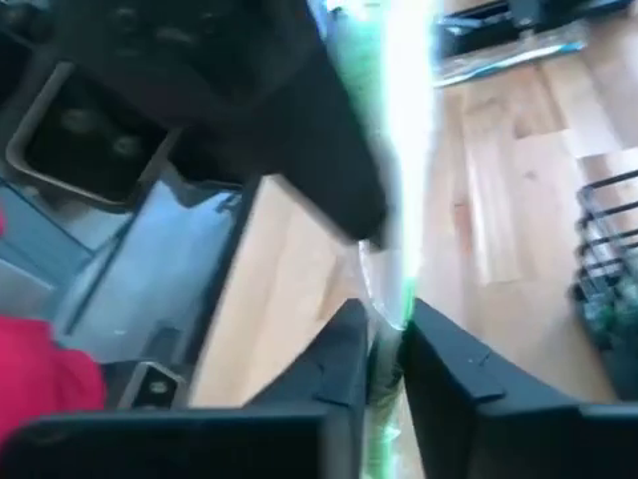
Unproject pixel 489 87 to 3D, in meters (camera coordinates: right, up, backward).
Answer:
(0.183, 0.163, -0.450)

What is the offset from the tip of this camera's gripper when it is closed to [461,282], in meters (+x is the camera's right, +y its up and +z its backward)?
(0.087, -0.013, -0.201)

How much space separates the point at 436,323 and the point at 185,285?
1.759m

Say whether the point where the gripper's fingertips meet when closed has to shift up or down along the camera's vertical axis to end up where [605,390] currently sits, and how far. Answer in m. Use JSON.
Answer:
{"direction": "down", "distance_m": 0.065}

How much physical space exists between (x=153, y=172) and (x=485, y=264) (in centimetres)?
24.2

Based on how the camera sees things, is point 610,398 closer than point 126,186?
No

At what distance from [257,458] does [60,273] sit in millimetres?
2461

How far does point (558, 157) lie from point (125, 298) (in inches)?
72.43

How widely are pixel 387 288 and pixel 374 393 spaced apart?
0.023 meters

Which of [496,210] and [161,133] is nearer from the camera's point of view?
[161,133]

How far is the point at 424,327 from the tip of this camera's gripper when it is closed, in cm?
2.4

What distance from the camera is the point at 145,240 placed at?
209.6 cm

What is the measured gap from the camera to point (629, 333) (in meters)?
0.214

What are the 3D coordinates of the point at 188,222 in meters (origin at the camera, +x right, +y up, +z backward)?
(-0.603, 0.077, -2.039)

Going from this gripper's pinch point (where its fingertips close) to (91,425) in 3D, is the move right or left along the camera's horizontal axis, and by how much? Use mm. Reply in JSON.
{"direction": "left", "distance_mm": 36}

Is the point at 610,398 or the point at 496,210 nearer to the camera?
the point at 610,398

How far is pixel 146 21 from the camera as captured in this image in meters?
0.102

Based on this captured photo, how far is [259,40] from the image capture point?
0.327ft

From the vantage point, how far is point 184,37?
10.1cm

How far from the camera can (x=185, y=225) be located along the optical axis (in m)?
2.033

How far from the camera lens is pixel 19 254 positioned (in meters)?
2.010

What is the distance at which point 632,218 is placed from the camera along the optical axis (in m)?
0.288

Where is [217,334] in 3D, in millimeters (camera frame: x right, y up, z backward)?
(-85, -80, -368)

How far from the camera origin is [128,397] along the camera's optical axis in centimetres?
30.0

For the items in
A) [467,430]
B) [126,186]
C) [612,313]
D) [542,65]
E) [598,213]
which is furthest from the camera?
[542,65]

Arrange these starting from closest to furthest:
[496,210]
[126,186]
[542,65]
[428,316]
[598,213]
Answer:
[428,316], [126,186], [598,213], [496,210], [542,65]

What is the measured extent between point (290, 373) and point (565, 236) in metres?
0.297
